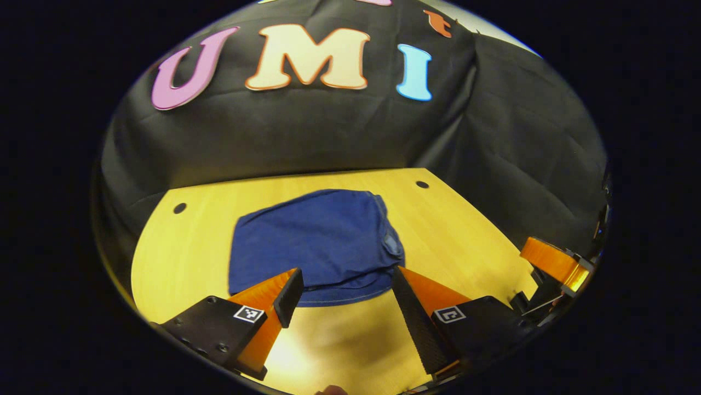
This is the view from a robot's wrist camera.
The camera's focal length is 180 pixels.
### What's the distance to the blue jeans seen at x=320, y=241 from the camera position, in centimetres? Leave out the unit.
31.7

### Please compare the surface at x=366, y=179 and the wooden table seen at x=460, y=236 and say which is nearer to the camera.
wooden table seen at x=460, y=236

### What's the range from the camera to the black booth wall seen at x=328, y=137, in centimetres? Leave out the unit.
47.5

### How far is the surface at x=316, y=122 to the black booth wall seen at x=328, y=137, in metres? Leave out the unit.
0.064

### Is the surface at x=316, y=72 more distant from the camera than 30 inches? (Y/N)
N

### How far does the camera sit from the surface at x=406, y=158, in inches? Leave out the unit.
25.7

